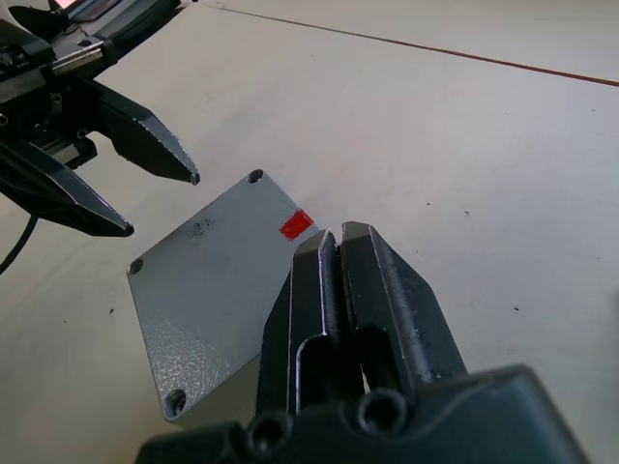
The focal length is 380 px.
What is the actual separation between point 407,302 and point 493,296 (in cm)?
9.8

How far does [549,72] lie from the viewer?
0.22 m

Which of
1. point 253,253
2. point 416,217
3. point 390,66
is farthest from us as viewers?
point 390,66

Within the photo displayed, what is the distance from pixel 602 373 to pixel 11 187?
0.717ft

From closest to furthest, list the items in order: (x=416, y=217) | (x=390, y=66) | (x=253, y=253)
(x=253, y=253), (x=416, y=217), (x=390, y=66)

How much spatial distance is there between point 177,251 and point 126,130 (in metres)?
0.07

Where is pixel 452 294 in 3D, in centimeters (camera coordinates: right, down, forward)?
(5.7, 2.6, 15.1)

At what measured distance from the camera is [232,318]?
116 mm

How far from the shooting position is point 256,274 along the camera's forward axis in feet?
0.40

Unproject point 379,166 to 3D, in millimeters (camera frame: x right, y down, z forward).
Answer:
(38, -34, 210)

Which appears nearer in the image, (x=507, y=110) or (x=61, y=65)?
(x=61, y=65)

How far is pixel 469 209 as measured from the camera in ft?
0.58

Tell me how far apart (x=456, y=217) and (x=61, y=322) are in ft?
0.81

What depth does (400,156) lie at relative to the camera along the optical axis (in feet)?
0.69

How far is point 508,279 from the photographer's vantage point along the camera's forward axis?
5.92 inches

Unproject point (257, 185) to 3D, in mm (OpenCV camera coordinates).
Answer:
(-22, -18, 160)

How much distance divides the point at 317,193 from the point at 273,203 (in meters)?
0.07

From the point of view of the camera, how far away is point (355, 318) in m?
0.07

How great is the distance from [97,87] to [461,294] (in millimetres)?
181

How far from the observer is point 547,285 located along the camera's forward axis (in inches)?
5.73

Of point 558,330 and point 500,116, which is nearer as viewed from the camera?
point 558,330

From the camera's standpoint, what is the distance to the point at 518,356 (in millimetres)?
131
